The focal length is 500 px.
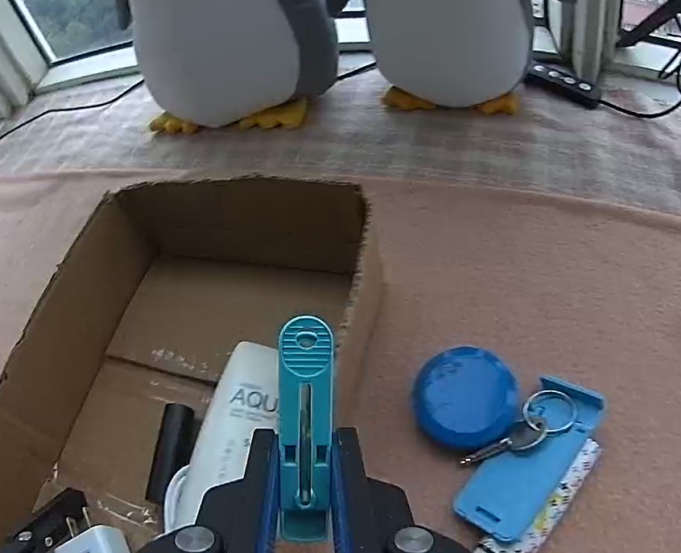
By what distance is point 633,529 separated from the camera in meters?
0.17

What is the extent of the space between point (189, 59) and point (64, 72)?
0.35m

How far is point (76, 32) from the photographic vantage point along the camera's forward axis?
0.54 meters

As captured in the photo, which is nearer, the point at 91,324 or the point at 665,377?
the point at 665,377

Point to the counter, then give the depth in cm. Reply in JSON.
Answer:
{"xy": [664, 522], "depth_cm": 17.3}

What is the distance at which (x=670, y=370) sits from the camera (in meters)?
0.21

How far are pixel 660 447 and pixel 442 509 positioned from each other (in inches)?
4.43

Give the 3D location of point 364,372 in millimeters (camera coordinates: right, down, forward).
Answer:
(12, 48, 249)

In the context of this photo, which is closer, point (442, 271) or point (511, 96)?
point (442, 271)

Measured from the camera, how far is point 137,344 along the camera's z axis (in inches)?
10.99

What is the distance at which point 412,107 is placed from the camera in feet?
1.23

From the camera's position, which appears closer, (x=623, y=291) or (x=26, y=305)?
(x=623, y=291)

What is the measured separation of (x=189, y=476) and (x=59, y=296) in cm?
13.1

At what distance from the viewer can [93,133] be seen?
470 mm

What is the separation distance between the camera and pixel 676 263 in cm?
25.0

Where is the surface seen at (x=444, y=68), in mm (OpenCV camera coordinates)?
(76, -150, 331)

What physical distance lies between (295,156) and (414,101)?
10.3cm

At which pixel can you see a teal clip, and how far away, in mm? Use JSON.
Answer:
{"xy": [303, 401], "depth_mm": 117}

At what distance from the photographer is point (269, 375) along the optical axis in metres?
0.23

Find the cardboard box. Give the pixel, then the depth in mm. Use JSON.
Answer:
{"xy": [20, 385], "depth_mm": 222}
